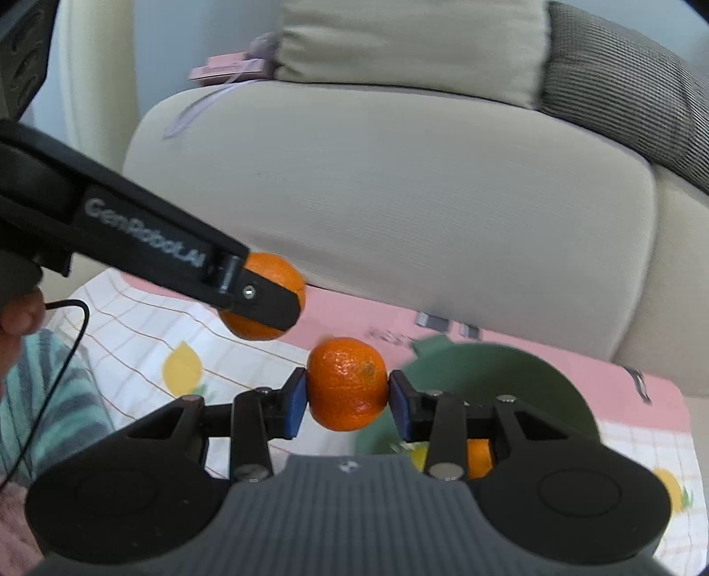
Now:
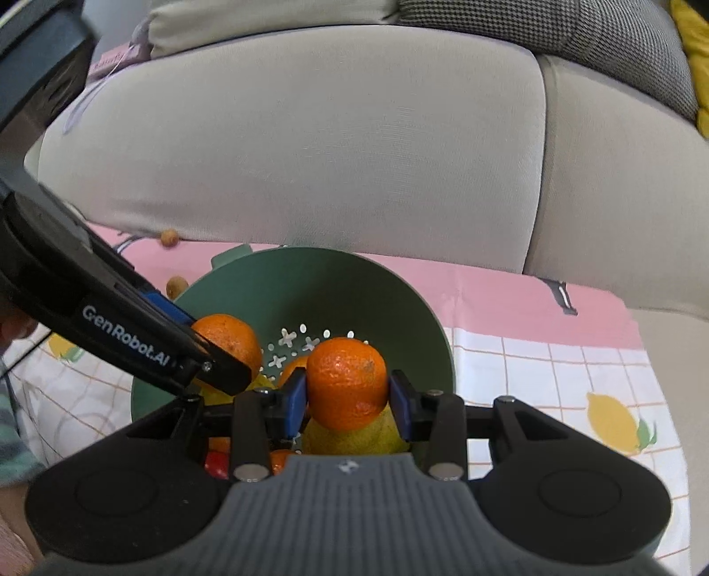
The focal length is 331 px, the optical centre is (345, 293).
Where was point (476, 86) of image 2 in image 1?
[607, 193]
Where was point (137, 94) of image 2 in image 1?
[268, 117]
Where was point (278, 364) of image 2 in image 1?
hidden
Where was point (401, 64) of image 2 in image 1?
[552, 160]
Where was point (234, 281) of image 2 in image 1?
[428, 366]
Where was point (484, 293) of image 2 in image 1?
[588, 380]
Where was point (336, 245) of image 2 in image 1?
[470, 320]
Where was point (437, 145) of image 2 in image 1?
[571, 244]
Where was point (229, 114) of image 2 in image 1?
[384, 171]
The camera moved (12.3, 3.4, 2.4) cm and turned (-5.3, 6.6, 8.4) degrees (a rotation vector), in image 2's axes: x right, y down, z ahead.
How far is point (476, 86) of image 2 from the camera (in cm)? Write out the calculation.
In image 1: (607, 193)
Lens distortion: too large to triangulate
Depth ≈ 29.8 cm
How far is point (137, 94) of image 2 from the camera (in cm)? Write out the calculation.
In image 1: (268, 117)
Lens distortion: too large to triangulate
Depth ≈ 36.3 cm
